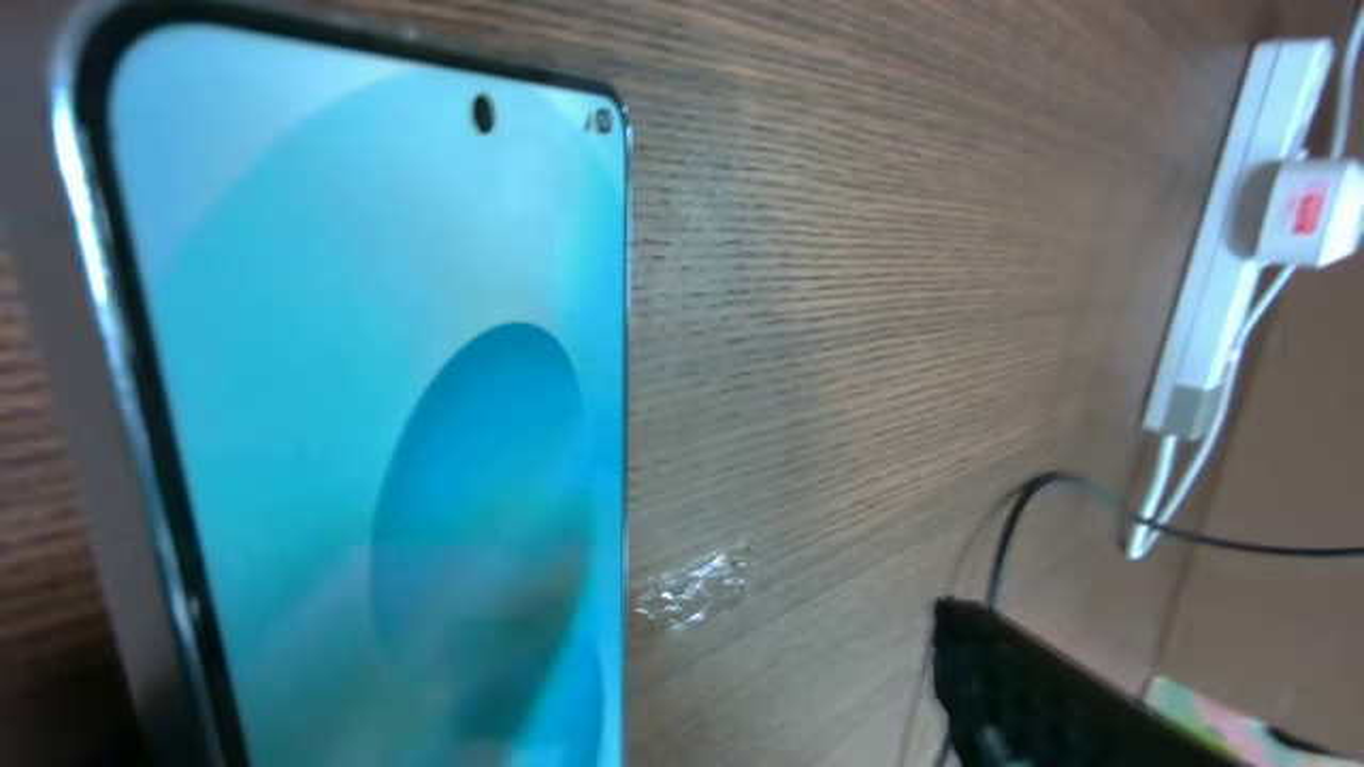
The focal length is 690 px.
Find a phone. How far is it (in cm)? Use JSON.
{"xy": [363, 188], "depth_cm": 6.9}
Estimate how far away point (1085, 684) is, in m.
0.069
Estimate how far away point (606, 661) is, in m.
0.115
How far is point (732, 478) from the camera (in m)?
0.142
